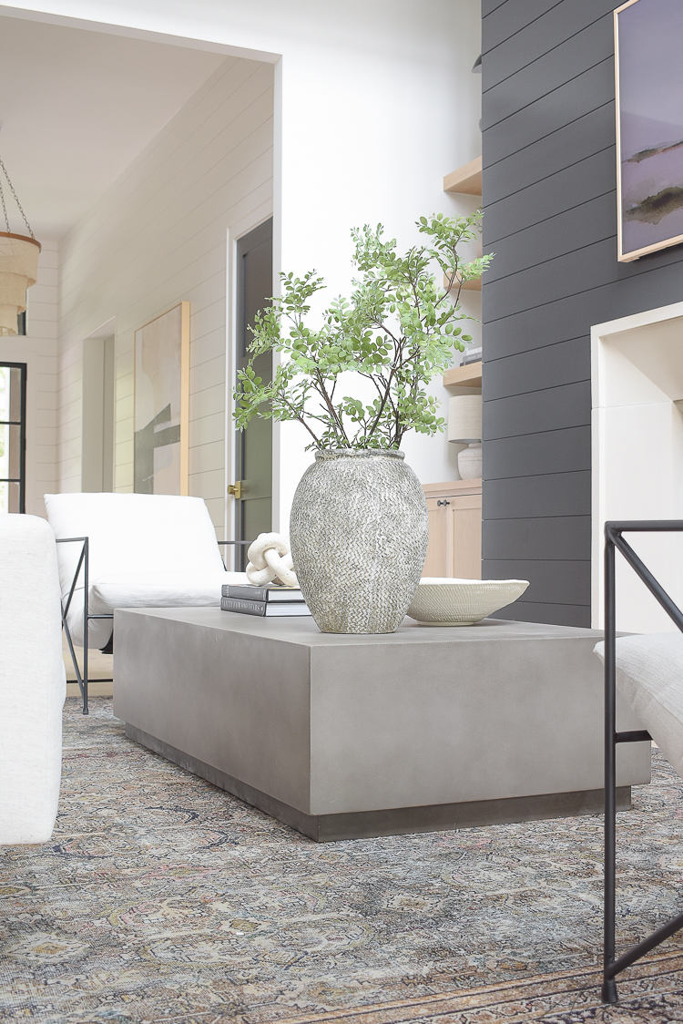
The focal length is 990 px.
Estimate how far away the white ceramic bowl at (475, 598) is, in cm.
215.4
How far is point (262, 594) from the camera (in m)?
2.576
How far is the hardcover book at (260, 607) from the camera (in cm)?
257.2
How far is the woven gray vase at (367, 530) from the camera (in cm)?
197.2
